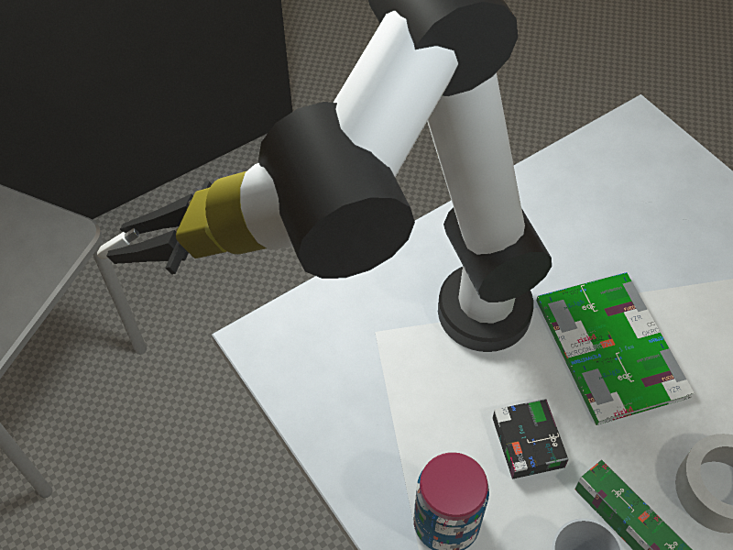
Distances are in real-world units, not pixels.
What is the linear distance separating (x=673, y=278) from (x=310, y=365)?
0.542 metres

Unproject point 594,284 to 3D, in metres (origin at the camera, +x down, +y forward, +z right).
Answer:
(0.014, 1.306, 0.325)

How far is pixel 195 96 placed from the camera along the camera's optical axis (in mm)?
2263

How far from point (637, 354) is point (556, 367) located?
11.0 cm

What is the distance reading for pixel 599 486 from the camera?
3.628 feet

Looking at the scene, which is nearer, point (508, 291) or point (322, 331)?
point (508, 291)

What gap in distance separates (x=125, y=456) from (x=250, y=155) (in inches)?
35.23

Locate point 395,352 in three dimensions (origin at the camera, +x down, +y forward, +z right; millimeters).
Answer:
(107, 1260, 40)

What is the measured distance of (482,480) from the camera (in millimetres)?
1022

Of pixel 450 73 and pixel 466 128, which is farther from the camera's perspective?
pixel 466 128

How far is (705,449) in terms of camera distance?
112.6cm

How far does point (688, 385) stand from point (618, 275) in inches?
7.41

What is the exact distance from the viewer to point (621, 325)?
4.157ft

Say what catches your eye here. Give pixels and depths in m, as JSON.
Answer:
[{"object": "book", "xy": [613, 348], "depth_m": 1.247}, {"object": "box", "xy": [530, 438], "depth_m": 1.157}]

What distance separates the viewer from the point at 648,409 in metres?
1.208

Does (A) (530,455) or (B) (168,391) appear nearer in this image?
(A) (530,455)

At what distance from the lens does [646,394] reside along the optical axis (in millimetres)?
1208

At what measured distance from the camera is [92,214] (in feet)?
7.688
